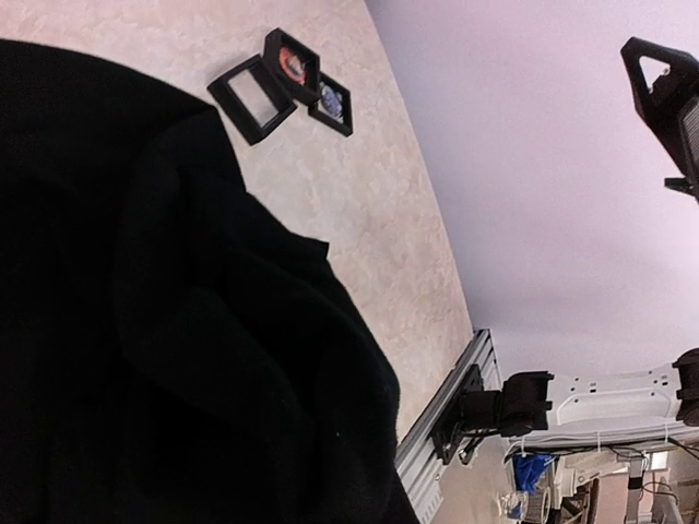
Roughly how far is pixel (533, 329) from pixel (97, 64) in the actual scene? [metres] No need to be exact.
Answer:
0.75 m
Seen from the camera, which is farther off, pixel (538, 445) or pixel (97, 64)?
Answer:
Pixel (538, 445)
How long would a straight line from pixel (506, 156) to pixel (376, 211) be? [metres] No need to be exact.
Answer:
0.30 m
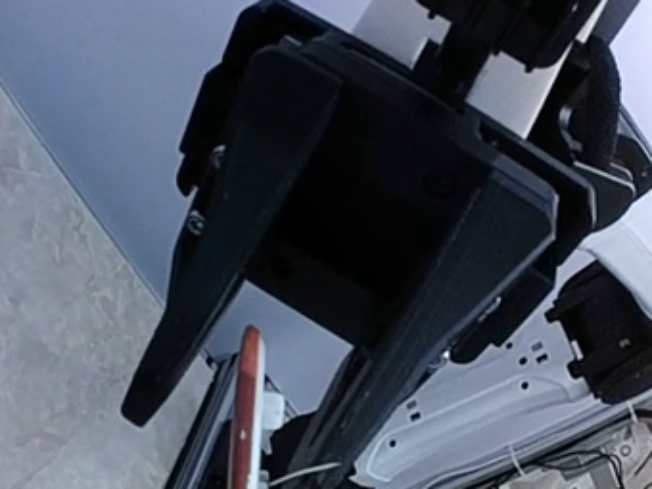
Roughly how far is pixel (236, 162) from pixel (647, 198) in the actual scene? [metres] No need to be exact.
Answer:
0.25 m
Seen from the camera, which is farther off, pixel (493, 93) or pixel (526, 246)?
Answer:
Pixel (493, 93)
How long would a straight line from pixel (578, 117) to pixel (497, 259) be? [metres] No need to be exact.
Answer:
0.13 m
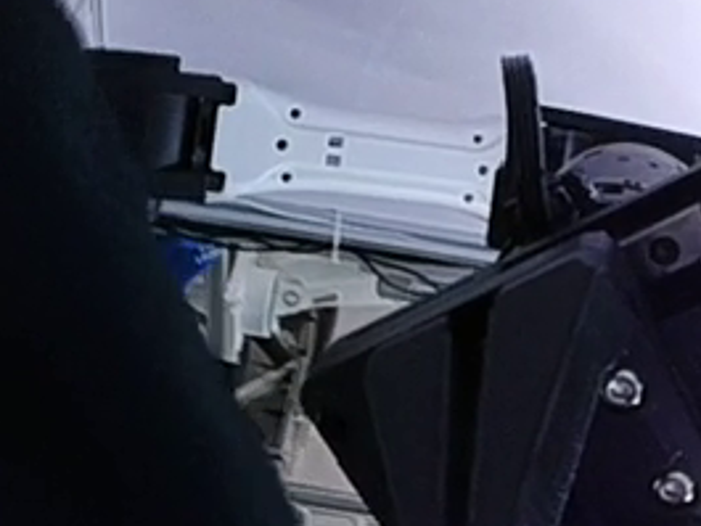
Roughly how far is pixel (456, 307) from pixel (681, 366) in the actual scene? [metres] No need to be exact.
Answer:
0.04 m
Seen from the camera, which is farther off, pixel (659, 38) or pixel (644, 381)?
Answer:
Pixel (659, 38)
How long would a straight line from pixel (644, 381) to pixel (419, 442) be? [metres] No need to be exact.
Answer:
0.04 m
